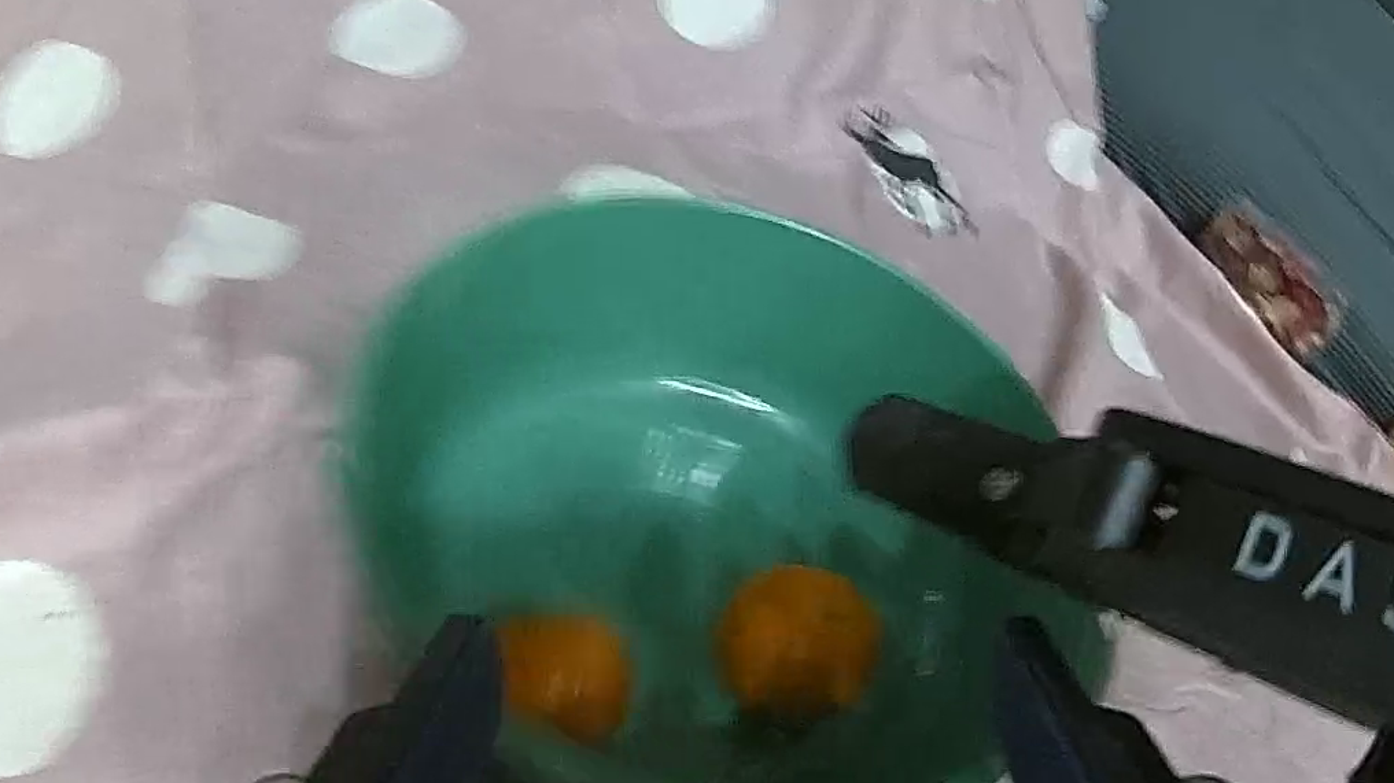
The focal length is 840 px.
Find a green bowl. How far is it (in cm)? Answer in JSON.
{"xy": [609, 405], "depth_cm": 29.1}
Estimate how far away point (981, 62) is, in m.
0.533
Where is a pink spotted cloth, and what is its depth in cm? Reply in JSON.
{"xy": [61, 114], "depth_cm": 28.9}
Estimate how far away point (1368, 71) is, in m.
0.558
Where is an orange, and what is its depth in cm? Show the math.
Pixel: (800, 634)
Opposite edges: (715, 641), (880, 641)
Apparent span = 880 - 715 = 165 px
Physical span ≈ 4.6 cm
Distance = focal length · physical span / apparent span = 840 · 4.6 / 165 = 23.4 cm
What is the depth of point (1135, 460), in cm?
7.9
